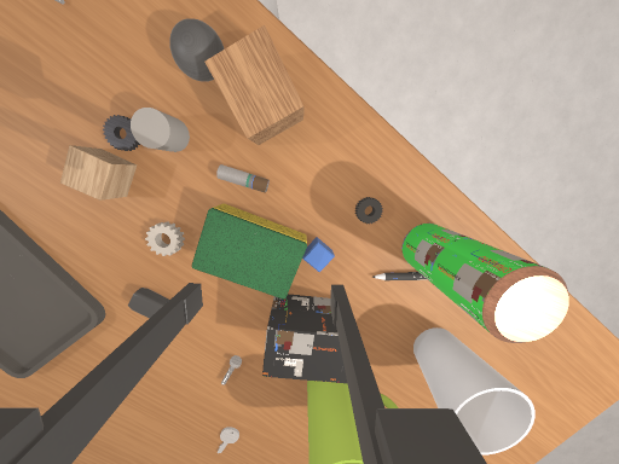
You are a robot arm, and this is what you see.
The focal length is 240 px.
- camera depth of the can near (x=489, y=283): 15 centimetres
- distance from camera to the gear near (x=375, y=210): 25 centimetres
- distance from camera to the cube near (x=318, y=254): 25 centimetres
